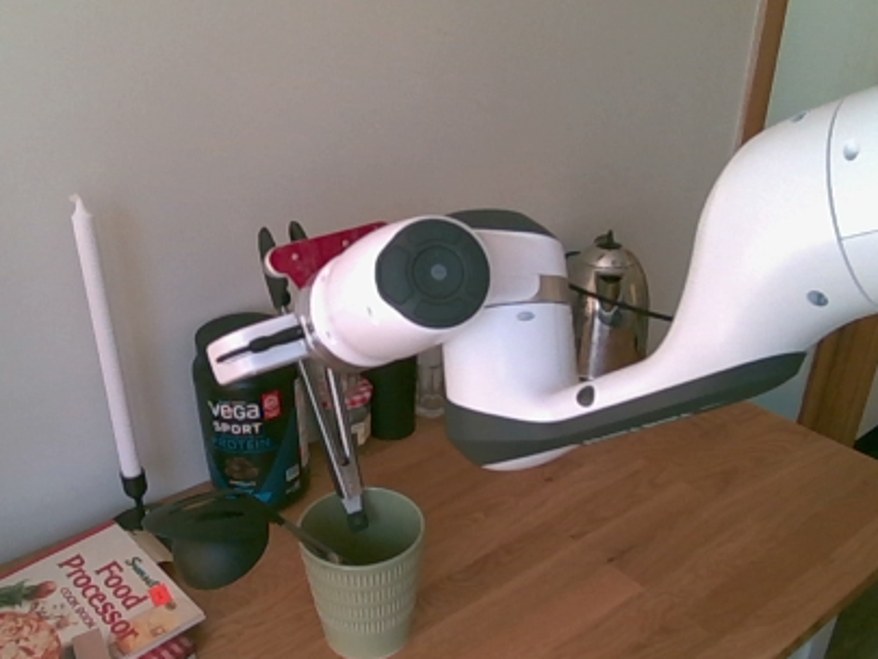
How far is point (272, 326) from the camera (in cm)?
66.8
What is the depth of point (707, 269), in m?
0.464
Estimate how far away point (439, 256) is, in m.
0.529
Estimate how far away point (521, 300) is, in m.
0.584
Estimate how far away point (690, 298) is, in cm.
48.0
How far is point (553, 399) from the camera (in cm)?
56.8
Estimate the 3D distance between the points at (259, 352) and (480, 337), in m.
0.173
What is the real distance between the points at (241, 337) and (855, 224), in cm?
42.4
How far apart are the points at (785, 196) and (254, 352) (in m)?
0.380
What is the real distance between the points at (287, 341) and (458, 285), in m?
0.177
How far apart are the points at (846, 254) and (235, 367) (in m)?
0.432
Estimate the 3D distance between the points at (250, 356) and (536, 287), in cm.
22.6
